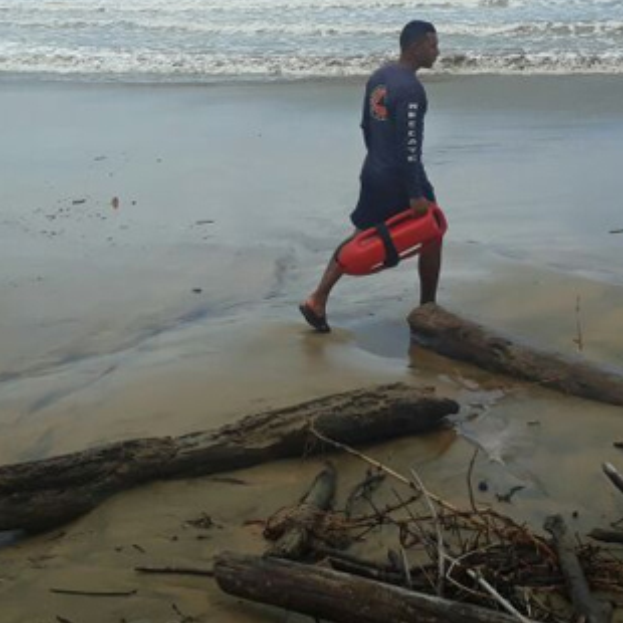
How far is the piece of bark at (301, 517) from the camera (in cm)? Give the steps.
Edge pixels: (266, 554), (338, 482)
Physical size ≈ 32.6 cm
Size in the image = √((338 − 266)² + (554 − 482)²) = 102 px
Focal length ≈ 1250 px
Depth = focal length × physical size ÷ size in the image = 1250 × 32.6 ÷ 102 = 399.5 cm
